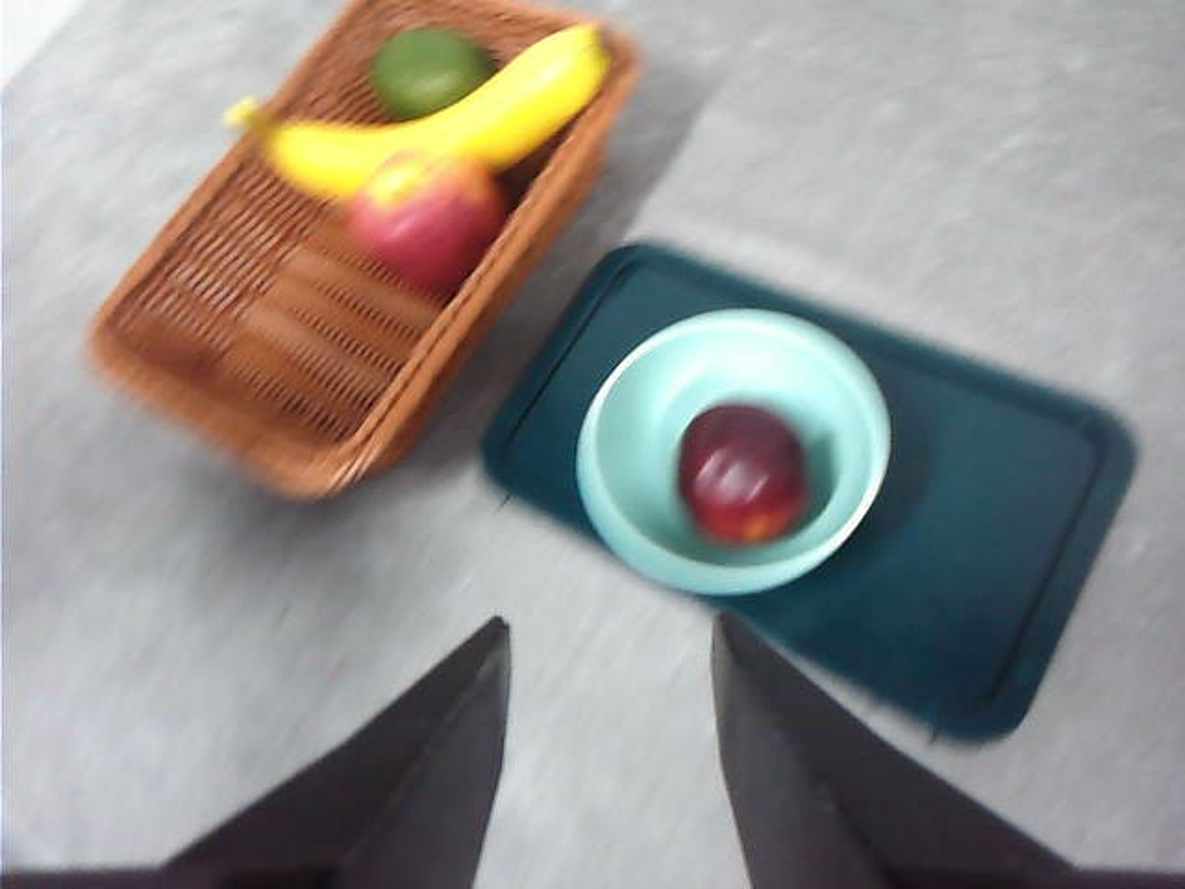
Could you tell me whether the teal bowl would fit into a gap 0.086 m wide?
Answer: No.
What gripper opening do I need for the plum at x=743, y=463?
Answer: 0.052 m.
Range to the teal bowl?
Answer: 0.376 m.
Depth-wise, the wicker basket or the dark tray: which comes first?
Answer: The dark tray.
